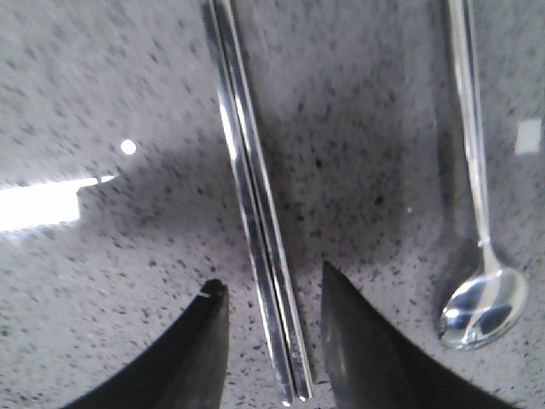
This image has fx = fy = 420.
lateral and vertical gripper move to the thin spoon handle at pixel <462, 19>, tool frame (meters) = right: 0.06; up: 0.08
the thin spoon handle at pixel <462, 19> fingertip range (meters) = 0.11
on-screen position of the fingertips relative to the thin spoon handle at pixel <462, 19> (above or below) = below
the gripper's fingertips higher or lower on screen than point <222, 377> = higher
